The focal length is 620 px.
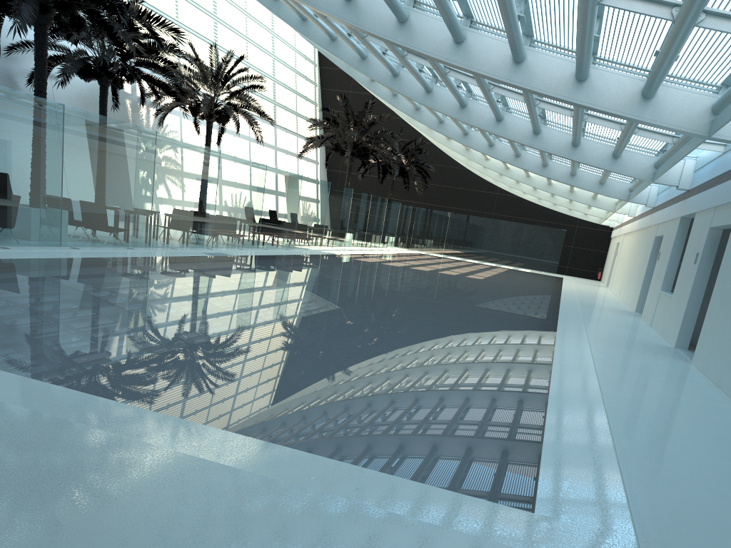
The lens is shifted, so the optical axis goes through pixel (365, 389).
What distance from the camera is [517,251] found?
37977 millimetres

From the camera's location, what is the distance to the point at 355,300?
466 inches

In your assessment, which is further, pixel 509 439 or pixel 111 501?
pixel 509 439

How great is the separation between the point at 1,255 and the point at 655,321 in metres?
13.7

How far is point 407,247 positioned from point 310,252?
1759cm

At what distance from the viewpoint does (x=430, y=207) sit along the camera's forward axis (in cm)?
4028

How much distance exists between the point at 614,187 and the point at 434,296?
9.41 metres

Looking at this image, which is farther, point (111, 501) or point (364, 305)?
point (364, 305)

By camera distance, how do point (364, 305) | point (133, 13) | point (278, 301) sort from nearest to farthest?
point (278, 301) → point (364, 305) → point (133, 13)

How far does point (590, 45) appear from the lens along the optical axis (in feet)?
24.7

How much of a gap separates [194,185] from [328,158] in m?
16.2

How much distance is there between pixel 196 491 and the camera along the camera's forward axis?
3159 mm

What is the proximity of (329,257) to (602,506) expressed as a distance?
19.0 meters

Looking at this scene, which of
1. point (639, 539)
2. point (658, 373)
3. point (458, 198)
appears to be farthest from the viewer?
point (458, 198)

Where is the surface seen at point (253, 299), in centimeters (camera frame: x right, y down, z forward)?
(-180, -144, 994)

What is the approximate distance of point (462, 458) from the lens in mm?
4362

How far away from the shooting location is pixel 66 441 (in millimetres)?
3510

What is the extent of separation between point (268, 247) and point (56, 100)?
26.1ft

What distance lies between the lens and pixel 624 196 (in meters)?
20.0

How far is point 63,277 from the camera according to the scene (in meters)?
9.18

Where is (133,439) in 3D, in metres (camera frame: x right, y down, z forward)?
(-1.37, 0.29, 3.69)

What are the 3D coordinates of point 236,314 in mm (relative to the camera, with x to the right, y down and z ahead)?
(-1746, -1023, 8433)

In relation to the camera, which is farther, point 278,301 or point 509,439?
point 278,301
